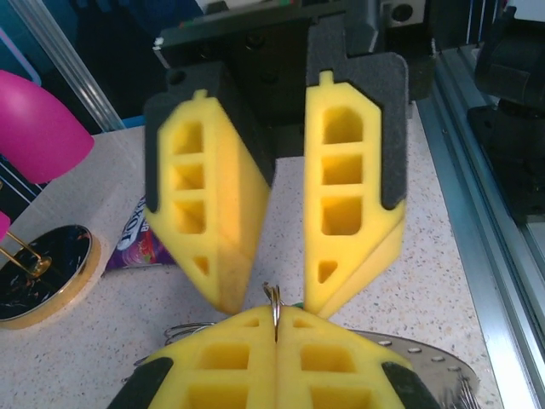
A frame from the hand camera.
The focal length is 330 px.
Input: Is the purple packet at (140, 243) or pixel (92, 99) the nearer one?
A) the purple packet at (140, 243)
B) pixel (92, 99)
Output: A
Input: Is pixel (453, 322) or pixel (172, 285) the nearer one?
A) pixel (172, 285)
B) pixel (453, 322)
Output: B
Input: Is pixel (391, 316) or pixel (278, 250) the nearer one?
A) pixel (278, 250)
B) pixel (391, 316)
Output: B
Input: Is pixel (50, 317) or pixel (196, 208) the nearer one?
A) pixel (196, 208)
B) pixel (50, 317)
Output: A
